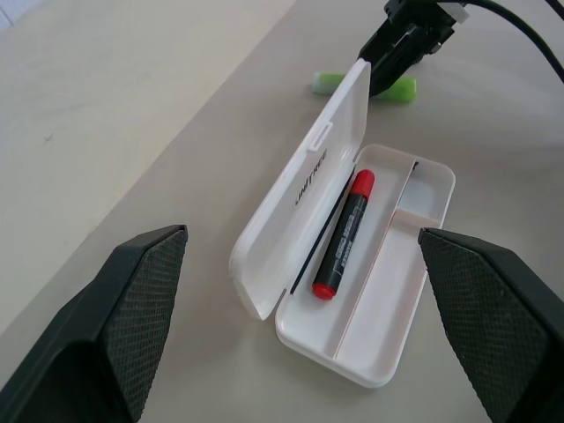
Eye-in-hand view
greater camera distance (the lime-green highlighter, the case at pixel (353,334)): lime-green highlighter
the red marker width (real) (centimeters): 1.7
